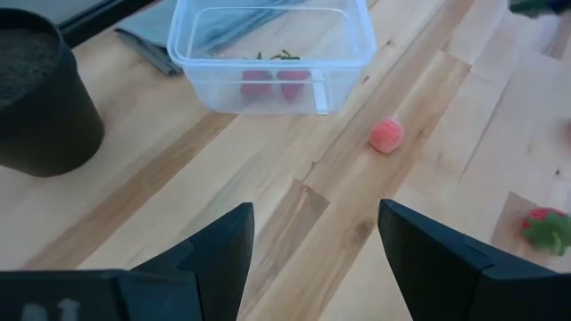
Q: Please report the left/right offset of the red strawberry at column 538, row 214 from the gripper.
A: 7.9 inches right, approximately.
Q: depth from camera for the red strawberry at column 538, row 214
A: Looks like 9.5 inches.
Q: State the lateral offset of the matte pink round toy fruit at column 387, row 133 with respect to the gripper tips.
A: 3.4 inches right.
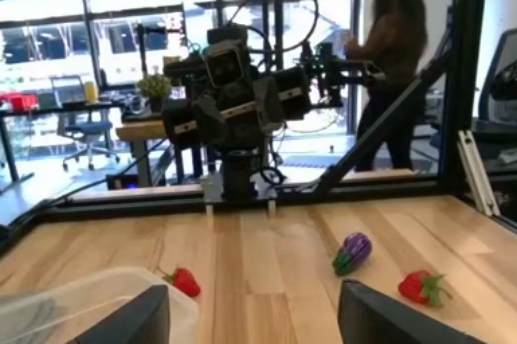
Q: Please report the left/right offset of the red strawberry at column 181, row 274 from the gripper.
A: 1.7 inches left, approximately.
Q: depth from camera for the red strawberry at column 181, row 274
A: Looks like 19.1 inches.
